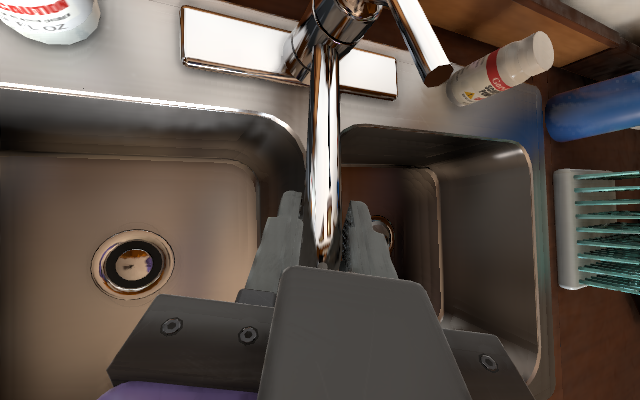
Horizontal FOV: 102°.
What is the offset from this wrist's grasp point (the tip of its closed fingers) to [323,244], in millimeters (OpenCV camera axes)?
(0, 12, -29)

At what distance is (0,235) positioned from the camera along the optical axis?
29.2 centimetres

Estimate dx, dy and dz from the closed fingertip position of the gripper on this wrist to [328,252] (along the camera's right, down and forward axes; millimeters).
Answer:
(3, 16, -29)

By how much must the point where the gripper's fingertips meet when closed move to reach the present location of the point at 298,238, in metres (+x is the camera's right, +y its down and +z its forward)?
(-0.011, 0.007, -0.044)

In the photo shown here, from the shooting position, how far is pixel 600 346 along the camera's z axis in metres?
0.500

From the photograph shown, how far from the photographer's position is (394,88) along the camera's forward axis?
293 millimetres

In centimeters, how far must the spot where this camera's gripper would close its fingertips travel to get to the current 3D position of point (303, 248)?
3.1

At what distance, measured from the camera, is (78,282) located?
319mm

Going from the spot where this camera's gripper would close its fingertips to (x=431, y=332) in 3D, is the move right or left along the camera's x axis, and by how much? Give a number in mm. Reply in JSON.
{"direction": "right", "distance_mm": 18}

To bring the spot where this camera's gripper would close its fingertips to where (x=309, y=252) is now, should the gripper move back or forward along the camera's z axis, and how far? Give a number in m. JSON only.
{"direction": "back", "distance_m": 0.029}

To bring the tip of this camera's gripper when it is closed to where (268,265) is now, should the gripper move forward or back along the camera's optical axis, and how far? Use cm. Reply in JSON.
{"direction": "back", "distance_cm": 6.2}

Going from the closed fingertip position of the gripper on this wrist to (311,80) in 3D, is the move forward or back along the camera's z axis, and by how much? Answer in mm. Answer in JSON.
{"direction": "forward", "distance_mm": 29}

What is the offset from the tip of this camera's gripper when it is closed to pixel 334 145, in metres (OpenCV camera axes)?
(0.007, -0.042, 0.000)

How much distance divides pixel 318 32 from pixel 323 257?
6.38 inches

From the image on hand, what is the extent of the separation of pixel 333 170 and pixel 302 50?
0.415ft

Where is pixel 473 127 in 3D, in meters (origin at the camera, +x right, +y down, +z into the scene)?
(0.213, -0.101, 0.364)

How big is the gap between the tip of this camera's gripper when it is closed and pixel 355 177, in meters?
0.337

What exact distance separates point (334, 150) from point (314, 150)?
0.012 m

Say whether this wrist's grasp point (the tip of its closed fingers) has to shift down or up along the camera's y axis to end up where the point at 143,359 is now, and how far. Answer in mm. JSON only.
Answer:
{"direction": "down", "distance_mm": 24}

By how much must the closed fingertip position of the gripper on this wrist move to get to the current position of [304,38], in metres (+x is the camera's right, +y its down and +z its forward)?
(-0.013, -0.136, 0.047)
